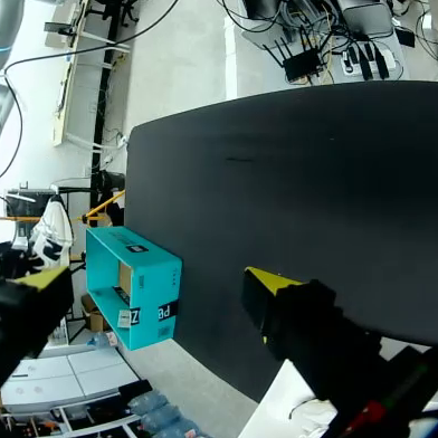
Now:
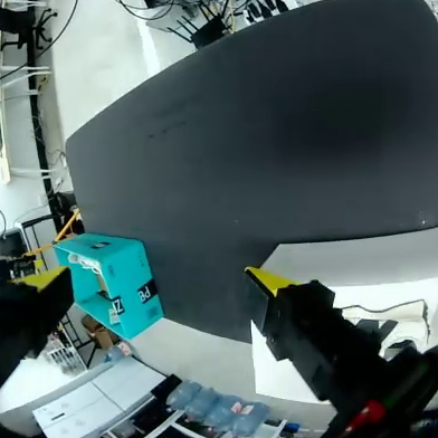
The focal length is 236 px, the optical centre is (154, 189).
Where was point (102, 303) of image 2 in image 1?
[115, 301]
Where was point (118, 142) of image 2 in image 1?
[192, 151]
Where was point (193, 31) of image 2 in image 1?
[287, 57]
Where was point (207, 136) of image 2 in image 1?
[292, 184]
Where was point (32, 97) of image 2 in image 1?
[105, 71]
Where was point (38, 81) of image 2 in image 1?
[115, 56]
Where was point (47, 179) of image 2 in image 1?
[97, 153]
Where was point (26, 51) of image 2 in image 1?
[109, 24]
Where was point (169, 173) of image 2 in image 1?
[237, 205]
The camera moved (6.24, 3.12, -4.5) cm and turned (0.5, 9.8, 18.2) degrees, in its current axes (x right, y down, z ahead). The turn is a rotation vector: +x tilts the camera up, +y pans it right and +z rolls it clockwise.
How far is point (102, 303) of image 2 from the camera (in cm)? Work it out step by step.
In image 1: (115, 301)
Lens distortion: too large to triangulate
Depth by eye ≈ 86.4 cm
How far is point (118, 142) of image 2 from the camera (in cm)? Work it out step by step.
In image 1: (192, 151)
Lens distortion: small
With the camera's turn undone = (192, 151) rotated by (-0.5, -9.8, -18.2) degrees = (139, 150)
Parallax in x = 139 - 118 = 21 px
Pixels from centre = 139 - 154 = -15 px
Depth = (focal length · move right - pixels from centre · move ahead) / parallax = (236 · 6.24 - (-15) · (-4.5)) / 21 = (1472.64 - 67.5) / 21 = 1405.14 / 21 = 66.9 cm
